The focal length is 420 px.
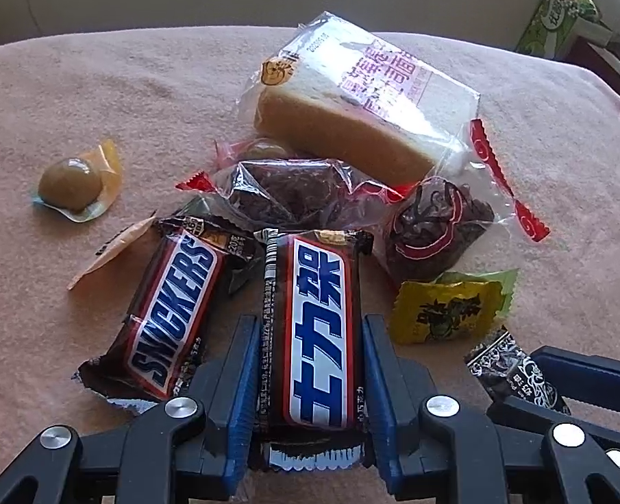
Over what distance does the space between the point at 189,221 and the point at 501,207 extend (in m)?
0.12

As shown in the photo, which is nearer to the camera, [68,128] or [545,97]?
[68,128]

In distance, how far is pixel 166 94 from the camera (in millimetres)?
213

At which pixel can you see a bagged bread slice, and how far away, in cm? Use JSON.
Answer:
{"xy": [368, 100], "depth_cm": 18.6}

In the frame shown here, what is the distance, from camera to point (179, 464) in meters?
0.07

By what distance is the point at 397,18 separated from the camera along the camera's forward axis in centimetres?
73.6

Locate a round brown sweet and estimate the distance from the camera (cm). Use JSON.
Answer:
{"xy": [70, 182], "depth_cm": 15.4}

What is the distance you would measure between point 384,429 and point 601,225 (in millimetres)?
245

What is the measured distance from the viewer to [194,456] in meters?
0.07

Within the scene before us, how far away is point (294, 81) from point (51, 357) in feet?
0.51

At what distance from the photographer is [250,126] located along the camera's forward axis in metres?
0.21

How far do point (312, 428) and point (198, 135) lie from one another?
0.510ft

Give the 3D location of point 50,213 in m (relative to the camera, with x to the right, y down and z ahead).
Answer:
(-0.112, -0.015, 0.157)

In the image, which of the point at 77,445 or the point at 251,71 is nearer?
the point at 77,445

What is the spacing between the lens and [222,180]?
0.469 ft

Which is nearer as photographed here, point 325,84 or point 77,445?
point 77,445

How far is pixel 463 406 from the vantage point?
0.08m

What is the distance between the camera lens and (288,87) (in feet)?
0.60

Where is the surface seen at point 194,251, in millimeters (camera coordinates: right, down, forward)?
(-40, 0, 142)
